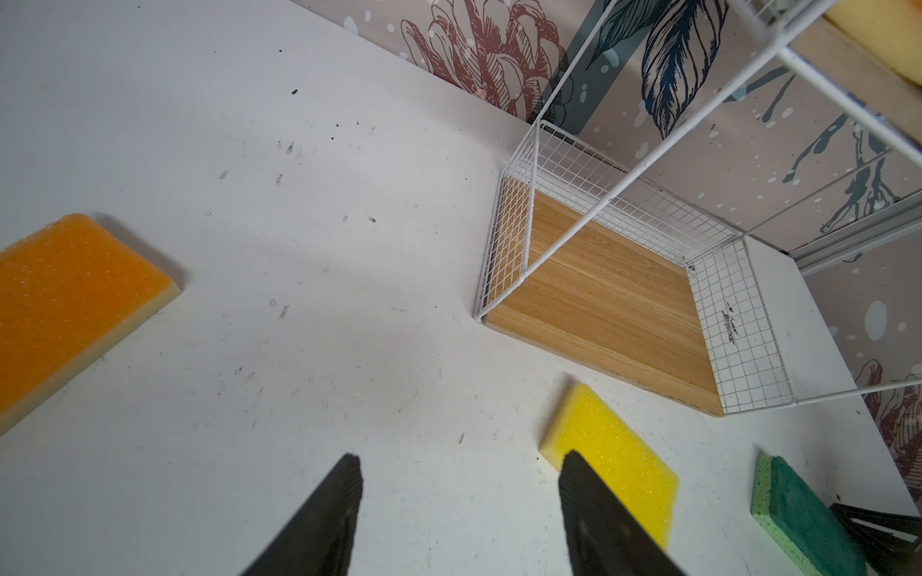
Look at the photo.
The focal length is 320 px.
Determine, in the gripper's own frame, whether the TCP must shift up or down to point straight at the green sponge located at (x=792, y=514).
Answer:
down
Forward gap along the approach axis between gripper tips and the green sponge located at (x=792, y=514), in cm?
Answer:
12.1 cm
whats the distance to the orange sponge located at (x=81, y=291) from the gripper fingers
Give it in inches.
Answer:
9.3 in
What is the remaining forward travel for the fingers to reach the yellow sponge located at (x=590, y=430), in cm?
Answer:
12.8 cm
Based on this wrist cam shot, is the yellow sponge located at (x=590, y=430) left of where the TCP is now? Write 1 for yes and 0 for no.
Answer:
0
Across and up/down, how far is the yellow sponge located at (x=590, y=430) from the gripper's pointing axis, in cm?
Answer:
right by 11.3 cm, down by 13.9 cm
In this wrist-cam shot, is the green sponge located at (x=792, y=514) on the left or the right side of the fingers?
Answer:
right
